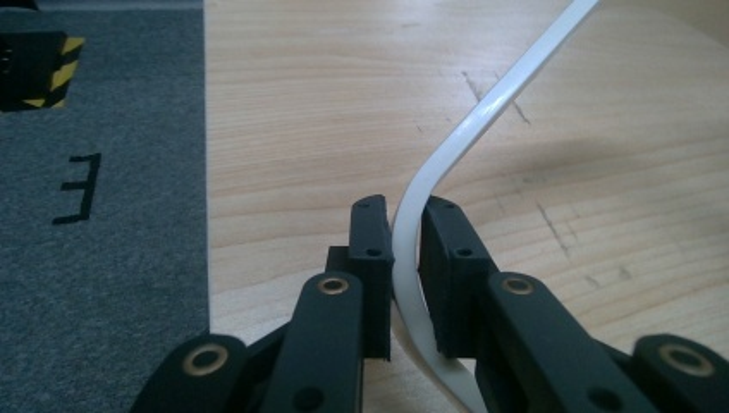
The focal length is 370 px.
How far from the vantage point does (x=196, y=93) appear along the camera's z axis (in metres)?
1.046

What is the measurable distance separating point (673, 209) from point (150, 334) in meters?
0.788

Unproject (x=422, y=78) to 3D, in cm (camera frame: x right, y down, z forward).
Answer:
(3.3, -7.6, 22.1)

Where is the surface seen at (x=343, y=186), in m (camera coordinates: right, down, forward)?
(-0.010, -0.009, 0.170)

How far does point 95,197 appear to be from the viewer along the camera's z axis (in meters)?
0.835

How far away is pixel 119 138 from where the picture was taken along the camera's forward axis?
36.65 inches

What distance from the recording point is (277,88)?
0.203 meters

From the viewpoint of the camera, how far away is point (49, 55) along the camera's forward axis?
1.050 metres

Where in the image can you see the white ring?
[480,121]

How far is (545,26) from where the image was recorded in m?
0.272

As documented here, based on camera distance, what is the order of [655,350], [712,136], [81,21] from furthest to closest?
1. [81,21]
2. [712,136]
3. [655,350]

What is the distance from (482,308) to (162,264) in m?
0.827

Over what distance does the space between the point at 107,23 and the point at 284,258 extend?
4.685 ft

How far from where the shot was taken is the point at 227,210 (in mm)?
157

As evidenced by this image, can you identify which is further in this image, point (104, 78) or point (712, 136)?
point (104, 78)

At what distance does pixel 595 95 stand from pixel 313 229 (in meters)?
0.196

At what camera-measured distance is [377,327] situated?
0.079 metres

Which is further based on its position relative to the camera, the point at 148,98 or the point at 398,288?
the point at 148,98
